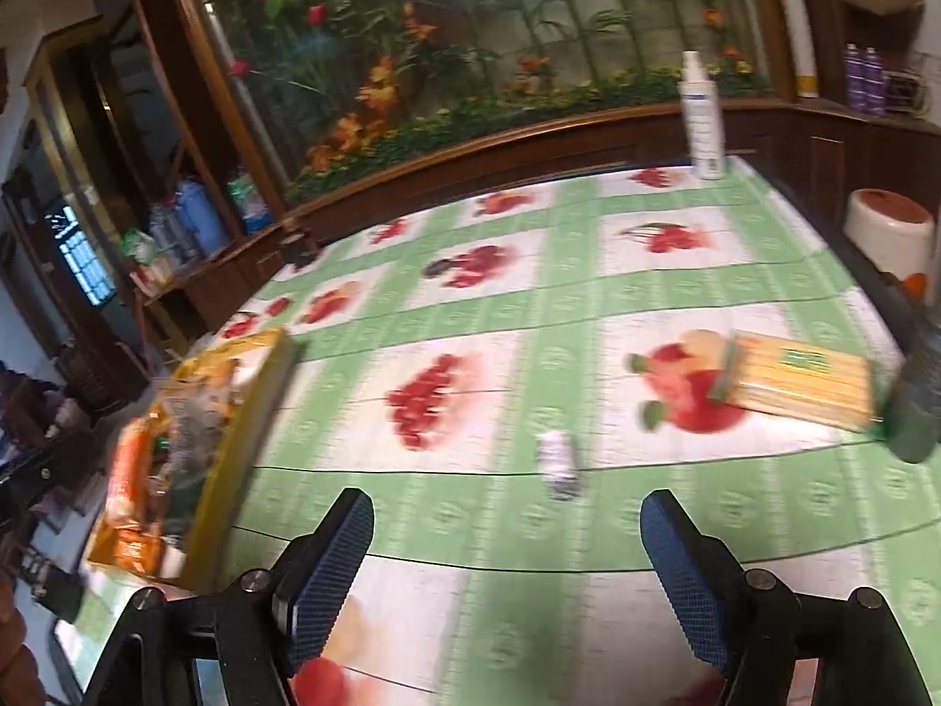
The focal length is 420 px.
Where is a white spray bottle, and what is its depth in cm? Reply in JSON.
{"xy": [704, 114], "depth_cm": 40.0}
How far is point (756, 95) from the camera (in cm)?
87.8
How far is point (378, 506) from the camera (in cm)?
24.5
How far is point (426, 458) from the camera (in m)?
0.26
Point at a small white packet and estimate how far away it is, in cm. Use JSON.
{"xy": [559, 462], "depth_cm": 20.9}
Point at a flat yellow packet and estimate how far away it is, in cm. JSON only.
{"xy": [803, 382], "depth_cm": 19.0}
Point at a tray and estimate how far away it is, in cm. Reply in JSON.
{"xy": [267, 403], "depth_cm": 34.0}
